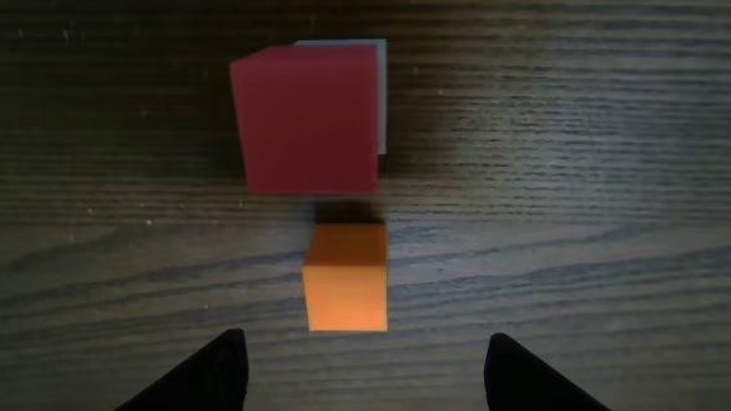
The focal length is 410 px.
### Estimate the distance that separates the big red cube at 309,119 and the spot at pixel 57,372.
0.197 m

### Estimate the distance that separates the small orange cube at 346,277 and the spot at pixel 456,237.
0.045 m

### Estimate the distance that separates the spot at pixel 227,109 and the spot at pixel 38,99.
0.062 m

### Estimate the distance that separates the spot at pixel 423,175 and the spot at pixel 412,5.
0.051 m

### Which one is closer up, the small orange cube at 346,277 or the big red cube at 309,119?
the big red cube

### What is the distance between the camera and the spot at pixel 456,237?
0.147 m

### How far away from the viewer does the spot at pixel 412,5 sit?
0.114 m

